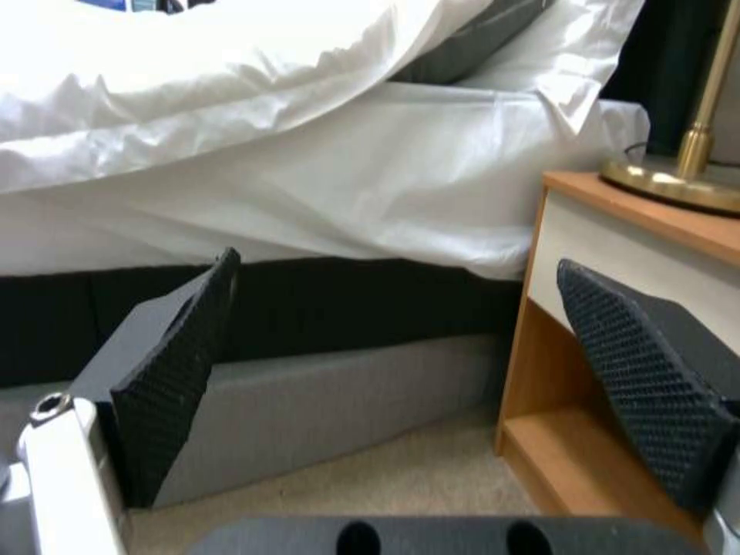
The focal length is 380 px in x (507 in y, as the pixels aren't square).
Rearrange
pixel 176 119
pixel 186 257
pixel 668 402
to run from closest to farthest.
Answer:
pixel 668 402 → pixel 176 119 → pixel 186 257

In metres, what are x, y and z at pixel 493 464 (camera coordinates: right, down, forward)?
(0.212, 0.247, 0.669)

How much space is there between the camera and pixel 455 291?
2.078 ft

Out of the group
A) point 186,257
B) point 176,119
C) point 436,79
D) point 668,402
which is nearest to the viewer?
point 668,402

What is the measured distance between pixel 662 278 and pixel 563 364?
0.284m

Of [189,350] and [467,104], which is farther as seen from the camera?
[467,104]

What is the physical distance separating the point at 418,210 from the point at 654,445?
0.468m

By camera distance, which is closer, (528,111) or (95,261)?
(95,261)

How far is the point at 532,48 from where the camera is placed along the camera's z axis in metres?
0.615

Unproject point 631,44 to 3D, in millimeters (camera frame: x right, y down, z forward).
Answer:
(450, -309, 653)

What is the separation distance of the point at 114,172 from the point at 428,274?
429 millimetres

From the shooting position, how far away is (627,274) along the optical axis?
44.9cm

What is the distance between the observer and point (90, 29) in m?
0.388

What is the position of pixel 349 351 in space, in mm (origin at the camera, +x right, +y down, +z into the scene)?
(-40, 87, 611)

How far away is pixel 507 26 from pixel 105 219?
24.26 inches

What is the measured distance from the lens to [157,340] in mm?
84

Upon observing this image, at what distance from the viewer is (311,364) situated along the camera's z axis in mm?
587

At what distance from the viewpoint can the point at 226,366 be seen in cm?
55.7

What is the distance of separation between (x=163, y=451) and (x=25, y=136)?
41.8 centimetres

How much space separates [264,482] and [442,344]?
13.73 inches

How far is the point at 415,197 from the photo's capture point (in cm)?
53.5

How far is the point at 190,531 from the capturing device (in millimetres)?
555
